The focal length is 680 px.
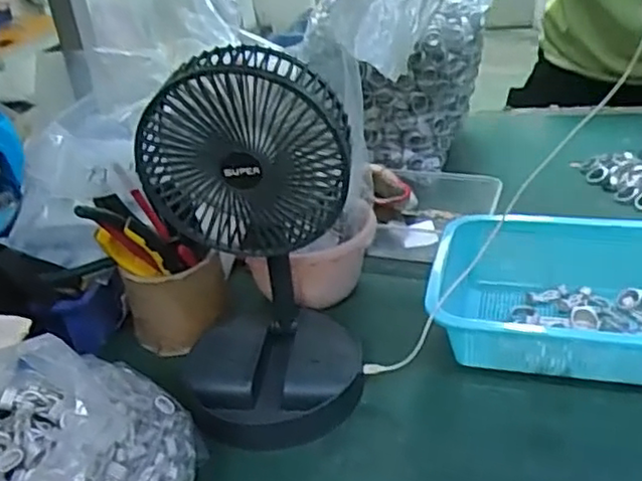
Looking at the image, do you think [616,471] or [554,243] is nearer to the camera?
[616,471]

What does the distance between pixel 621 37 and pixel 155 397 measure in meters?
1.03

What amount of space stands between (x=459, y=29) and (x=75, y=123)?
0.48 meters

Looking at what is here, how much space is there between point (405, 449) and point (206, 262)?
26.3 cm

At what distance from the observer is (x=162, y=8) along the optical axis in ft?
3.12

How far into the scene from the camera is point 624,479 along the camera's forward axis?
50.8 centimetres

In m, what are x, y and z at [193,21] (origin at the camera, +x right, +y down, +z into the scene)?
(-0.172, -0.296, 0.918)

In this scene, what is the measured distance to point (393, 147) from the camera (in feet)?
3.04

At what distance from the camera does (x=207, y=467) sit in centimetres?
55.5

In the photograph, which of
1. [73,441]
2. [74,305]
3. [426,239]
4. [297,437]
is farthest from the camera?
[426,239]

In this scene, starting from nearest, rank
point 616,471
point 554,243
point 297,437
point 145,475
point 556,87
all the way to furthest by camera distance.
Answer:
point 145,475 < point 616,471 < point 297,437 < point 554,243 < point 556,87

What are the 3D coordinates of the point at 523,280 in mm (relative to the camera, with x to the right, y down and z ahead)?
(214, 42, 716)

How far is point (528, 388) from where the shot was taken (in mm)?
598

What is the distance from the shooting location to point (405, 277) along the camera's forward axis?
2.517 ft

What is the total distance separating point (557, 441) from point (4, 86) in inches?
72.63

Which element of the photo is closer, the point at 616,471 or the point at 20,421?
the point at 20,421

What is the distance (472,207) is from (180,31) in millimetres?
469

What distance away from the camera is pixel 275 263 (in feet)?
2.07

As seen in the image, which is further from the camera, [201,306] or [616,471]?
[201,306]

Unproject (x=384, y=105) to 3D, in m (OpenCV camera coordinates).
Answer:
(0.085, -0.181, 0.907)

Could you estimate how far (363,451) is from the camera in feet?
1.78

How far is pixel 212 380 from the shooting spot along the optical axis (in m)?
0.61

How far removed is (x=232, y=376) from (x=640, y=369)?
1.165 ft
